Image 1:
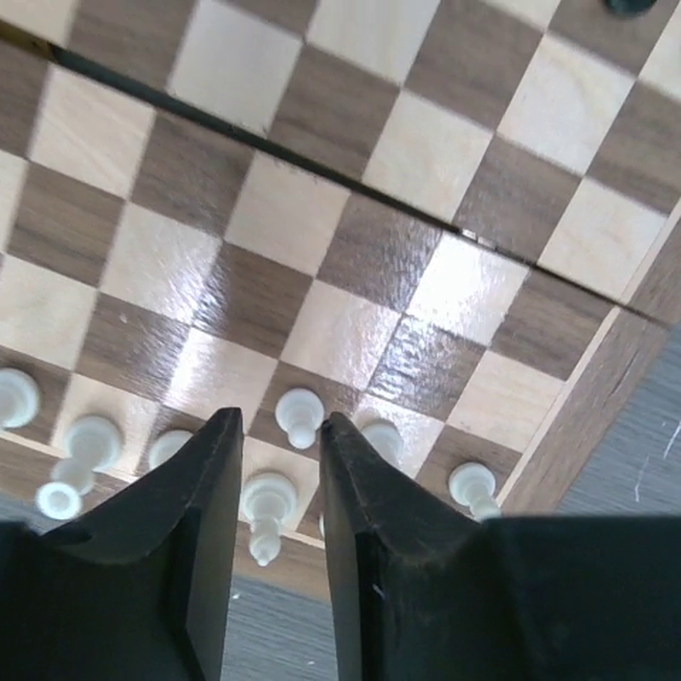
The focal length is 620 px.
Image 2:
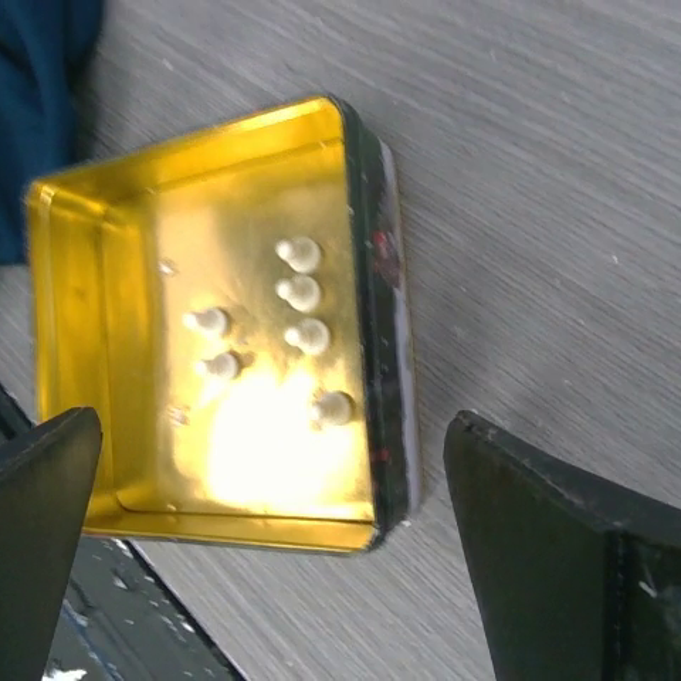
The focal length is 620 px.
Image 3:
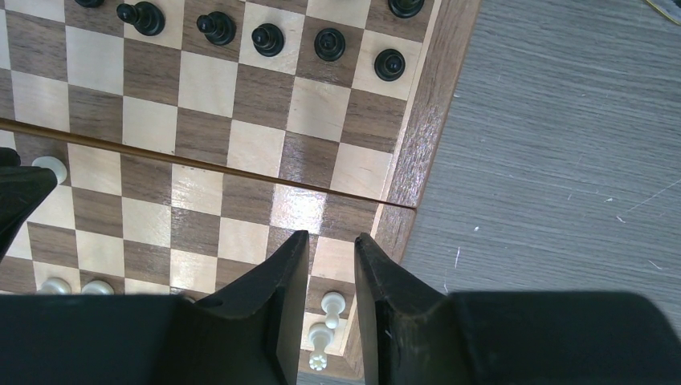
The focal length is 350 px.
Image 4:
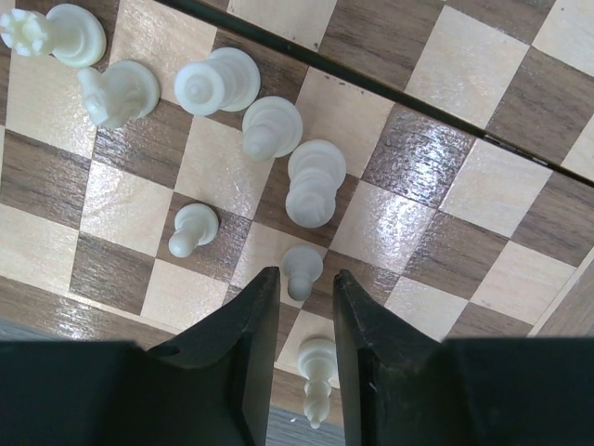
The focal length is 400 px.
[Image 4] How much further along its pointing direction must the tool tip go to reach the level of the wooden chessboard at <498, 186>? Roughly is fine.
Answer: 2 centimeters
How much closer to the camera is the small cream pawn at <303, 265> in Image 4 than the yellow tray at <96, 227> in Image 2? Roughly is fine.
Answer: 18 centimeters
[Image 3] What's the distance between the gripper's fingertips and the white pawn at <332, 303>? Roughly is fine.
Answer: 9 centimeters
